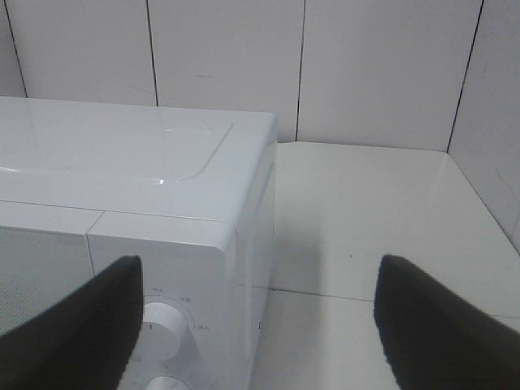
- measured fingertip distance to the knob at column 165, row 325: 17.7 centimetres
